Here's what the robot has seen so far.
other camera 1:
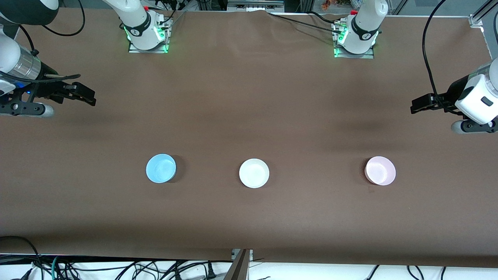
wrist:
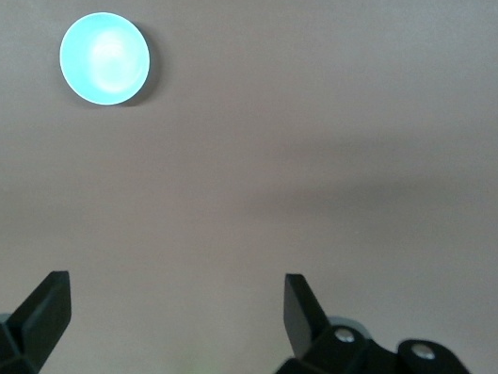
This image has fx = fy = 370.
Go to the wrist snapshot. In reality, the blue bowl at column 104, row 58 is 0.123 m wide.
